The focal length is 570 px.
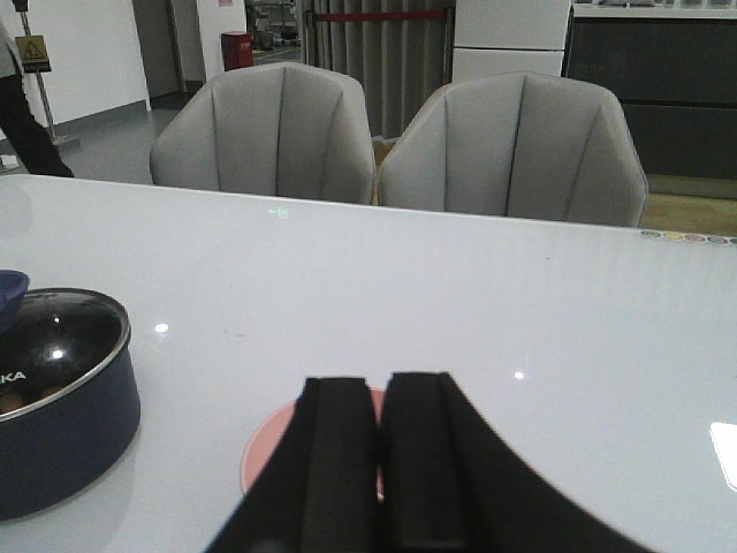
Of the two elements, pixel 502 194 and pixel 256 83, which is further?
pixel 256 83

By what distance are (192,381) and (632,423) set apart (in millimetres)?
382

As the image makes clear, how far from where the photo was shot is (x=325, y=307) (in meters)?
0.639

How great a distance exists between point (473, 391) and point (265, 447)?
214 mm

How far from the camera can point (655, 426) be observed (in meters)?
0.468

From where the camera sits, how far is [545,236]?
2.648 ft

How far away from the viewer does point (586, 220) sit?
1045 mm

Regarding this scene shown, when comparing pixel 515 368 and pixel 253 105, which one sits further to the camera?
pixel 253 105

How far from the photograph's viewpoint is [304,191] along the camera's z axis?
1241mm

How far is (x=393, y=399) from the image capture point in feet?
0.349

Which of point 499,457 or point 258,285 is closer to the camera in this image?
point 499,457

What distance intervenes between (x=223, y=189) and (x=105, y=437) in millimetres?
921

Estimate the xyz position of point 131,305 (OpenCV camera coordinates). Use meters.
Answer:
(-0.263, 0.048, 0.643)

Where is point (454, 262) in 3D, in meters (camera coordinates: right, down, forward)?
(0.116, -0.002, 0.737)

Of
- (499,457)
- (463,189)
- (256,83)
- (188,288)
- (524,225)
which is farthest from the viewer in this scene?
(256,83)

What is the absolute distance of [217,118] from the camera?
123.2 cm

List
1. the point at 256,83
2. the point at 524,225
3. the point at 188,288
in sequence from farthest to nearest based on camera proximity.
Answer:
the point at 256,83 → the point at 524,225 → the point at 188,288

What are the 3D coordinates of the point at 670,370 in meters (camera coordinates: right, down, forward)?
(0.286, 0.100, 0.535)

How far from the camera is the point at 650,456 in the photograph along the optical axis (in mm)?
439

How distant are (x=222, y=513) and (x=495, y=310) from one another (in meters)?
0.361

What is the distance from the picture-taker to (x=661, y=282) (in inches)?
26.96

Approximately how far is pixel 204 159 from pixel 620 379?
0.975 meters

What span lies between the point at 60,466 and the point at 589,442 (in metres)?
0.385
